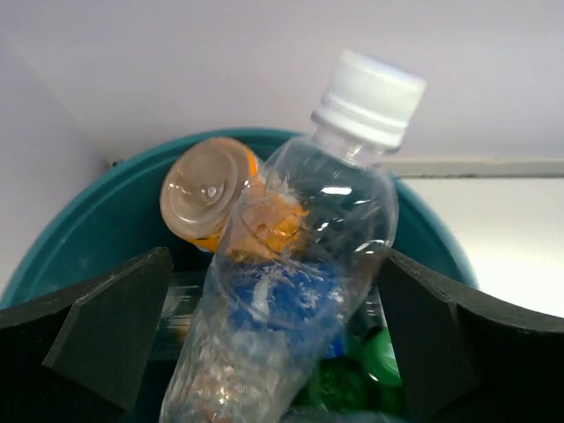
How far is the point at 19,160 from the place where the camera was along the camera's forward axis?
374 mm

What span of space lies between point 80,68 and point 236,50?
0.545ft

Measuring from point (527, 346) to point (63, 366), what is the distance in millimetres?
96

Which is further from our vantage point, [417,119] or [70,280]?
[417,119]

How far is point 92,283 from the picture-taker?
0.10 meters

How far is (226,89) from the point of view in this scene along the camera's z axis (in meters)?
0.39

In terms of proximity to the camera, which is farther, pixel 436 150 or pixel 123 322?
pixel 436 150

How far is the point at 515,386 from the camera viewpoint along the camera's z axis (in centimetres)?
6.1

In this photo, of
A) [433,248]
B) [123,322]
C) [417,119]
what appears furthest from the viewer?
[417,119]

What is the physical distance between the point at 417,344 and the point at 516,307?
3.2cm

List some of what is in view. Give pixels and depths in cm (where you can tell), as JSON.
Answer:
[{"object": "orange plastic bottle", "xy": [207, 189], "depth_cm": 20.3}, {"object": "white cap", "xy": [371, 99]}]

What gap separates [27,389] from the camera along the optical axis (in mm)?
70

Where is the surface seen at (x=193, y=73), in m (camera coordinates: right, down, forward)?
(-0.097, -0.153, 0.367)

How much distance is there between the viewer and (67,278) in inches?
7.87

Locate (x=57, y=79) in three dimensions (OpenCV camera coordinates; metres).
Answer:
(-0.246, -0.149, 0.371)

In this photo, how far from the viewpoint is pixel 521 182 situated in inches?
21.00

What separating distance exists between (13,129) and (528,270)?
65.9 centimetres

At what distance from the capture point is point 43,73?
1.193 ft
